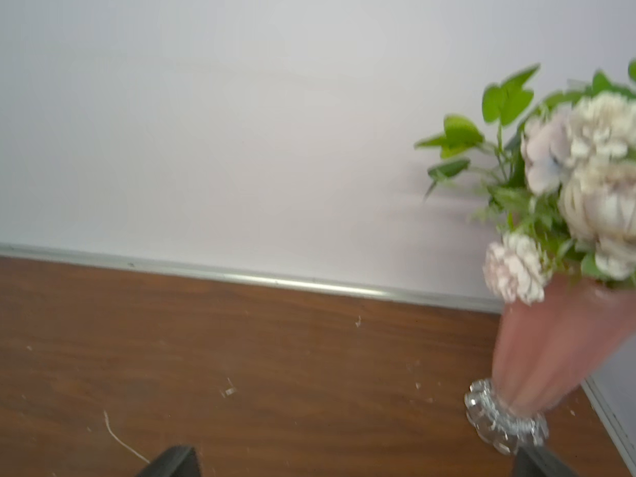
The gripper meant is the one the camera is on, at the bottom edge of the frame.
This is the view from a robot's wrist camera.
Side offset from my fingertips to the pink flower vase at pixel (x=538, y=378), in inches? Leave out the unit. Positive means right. 7.3
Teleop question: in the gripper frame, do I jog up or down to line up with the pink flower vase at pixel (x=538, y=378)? down
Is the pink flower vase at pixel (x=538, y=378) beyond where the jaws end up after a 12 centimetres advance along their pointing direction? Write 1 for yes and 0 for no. 1
